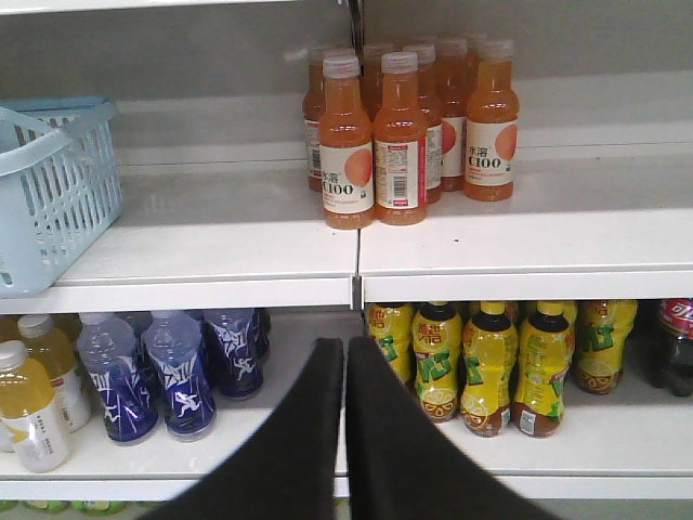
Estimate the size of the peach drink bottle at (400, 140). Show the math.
True size ≈ 19.7 cm
Edge pixels: (400, 52), (400, 224)
Size in the image = 224 - 52 = 172 px
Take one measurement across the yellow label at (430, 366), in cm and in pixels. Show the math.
True size ≈ 5.2 cm
Edge pixels: (417, 366), (456, 366)
Size in the image = 456 - 417 = 39 px
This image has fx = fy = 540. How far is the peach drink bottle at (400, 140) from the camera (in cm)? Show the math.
Depth = focal length × true size / size in the image = 540 × 19.7 / 172 = 61.8 cm
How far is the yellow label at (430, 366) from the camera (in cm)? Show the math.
Depth = focal length × true size / size in the image = 540 × 5.2 / 39 = 72.0 cm
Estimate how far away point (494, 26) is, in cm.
76.8
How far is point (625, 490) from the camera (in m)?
0.669
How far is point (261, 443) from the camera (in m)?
0.076
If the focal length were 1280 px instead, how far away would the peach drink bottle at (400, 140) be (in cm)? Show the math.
Depth = focal length × true size / size in the image = 1280 × 19.7 / 172 = 146.6 cm
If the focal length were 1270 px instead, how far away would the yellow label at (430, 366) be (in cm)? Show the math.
Depth = focal length × true size / size in the image = 1270 × 5.2 / 39 = 169.3 cm
